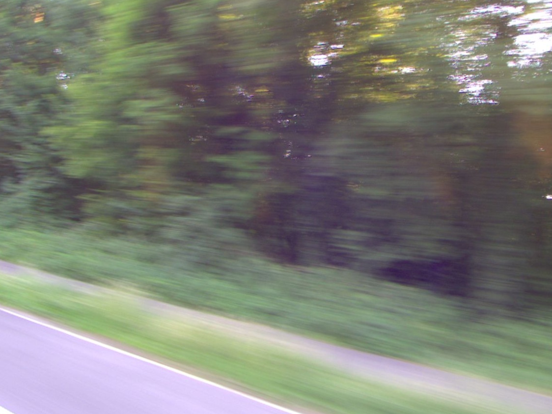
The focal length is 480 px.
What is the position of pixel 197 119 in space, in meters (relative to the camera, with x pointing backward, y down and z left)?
(-13.85, -2.29, 2.10)

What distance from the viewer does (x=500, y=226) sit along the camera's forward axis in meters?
9.71

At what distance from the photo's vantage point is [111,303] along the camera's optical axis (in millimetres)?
7818

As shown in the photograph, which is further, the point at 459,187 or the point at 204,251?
the point at 459,187

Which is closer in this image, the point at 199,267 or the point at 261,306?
the point at 261,306

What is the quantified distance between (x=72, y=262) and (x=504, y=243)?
11.2 meters

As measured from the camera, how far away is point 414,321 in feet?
30.6

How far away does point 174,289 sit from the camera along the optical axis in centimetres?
1132

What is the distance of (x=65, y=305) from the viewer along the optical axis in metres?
8.38

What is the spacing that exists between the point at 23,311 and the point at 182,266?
172 inches

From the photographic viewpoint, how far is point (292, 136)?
1451cm

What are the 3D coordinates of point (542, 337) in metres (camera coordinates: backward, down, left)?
(-7.88, 2.18, -4.65)

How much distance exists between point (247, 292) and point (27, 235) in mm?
10413

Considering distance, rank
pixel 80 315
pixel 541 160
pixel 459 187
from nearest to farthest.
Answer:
pixel 80 315, pixel 541 160, pixel 459 187

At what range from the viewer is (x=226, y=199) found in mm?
13823

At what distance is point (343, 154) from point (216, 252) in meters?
4.12

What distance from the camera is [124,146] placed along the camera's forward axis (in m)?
15.6

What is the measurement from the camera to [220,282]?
11.9m

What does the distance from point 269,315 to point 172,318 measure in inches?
134

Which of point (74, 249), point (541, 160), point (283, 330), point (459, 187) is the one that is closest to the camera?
point (283, 330)

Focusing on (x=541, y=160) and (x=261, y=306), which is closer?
(x=261, y=306)

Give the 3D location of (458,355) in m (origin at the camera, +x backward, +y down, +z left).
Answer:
(-8.43, 2.63, -3.35)

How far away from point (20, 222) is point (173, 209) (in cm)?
942
